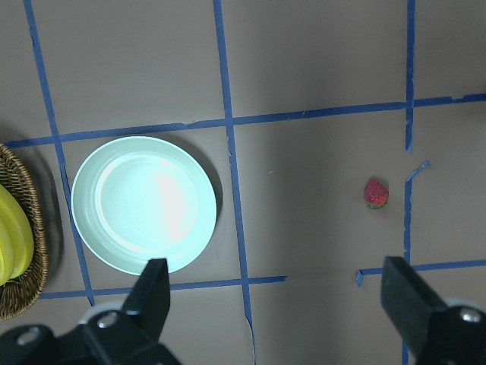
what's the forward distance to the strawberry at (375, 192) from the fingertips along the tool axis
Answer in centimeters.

31.1 cm more.

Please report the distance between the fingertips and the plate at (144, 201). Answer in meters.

0.371 m away.

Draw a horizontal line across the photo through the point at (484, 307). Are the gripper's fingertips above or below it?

The gripper's fingertips appear above the point at (484, 307) in the photo.

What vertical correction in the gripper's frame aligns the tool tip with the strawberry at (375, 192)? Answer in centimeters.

Go 4.0 cm down.

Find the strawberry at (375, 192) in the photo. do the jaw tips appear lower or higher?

The jaw tips are lower in the photo.

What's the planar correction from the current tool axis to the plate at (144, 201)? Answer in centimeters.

Move the gripper 16.4 cm left and 5.8 cm down.

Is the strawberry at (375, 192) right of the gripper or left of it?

Confirmed: right.

